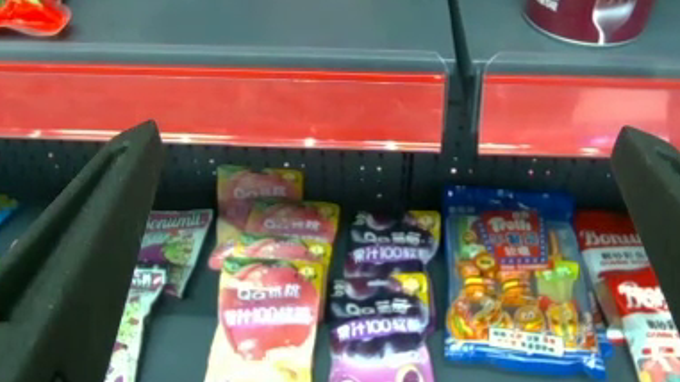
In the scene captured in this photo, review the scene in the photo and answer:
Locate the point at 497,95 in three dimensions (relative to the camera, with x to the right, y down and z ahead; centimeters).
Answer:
(7.8, -4.7, 28.9)

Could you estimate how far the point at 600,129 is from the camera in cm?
29.2

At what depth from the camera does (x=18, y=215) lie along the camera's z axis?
0.743 meters

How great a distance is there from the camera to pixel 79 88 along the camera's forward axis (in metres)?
0.299

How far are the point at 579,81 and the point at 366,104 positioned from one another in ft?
0.341

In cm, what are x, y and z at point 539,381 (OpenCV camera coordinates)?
(19.6, 18.6, 58.1)

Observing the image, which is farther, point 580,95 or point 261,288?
point 261,288

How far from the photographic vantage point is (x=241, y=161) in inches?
28.94

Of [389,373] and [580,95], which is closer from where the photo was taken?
[580,95]

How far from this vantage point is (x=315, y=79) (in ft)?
0.950

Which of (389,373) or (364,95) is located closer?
(364,95)

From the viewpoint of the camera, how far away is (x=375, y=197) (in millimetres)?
738

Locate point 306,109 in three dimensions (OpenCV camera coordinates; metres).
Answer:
(-0.017, -0.041, 0.296)

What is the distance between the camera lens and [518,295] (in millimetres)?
615

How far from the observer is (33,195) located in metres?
0.771

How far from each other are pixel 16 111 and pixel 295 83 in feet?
0.482

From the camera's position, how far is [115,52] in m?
0.297

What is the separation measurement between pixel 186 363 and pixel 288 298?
0.122 metres

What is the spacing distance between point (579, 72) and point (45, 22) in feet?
0.888

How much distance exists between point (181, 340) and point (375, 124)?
41.8cm

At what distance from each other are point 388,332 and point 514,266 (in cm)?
15.8
